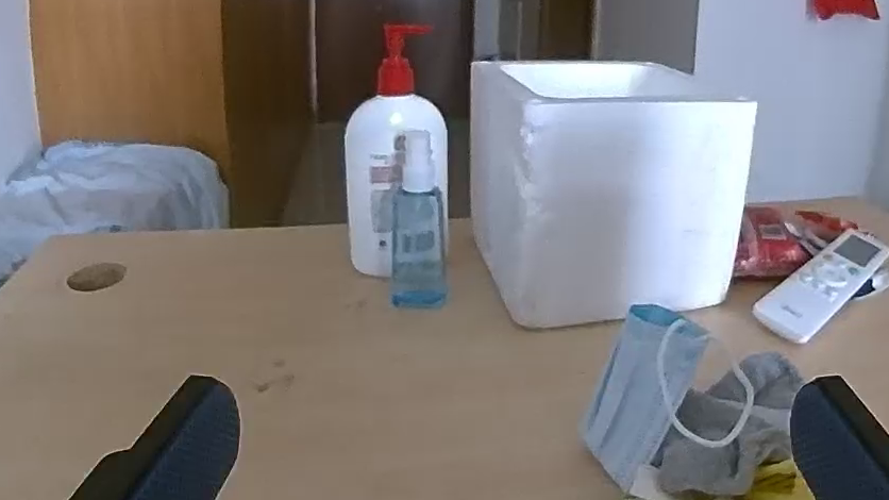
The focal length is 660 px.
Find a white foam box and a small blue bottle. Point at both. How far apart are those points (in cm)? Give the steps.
White foam box: pixel (606, 176), depth ≈ 42.1 cm
Small blue bottle: pixel (417, 204), depth ≈ 45.9 cm
Offset across the image ≈ 12.9 cm
Depth offset = 45.9 - 42.1 = 3.8 cm
Distance = √(offset across the image² + depth offset²) = √(12.9² + 3.8²) = 13.4 cm
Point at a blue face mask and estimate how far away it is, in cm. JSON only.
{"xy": [630, 416], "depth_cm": 29.7}
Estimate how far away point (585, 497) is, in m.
0.296
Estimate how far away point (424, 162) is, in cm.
46.0
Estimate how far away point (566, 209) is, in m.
0.422
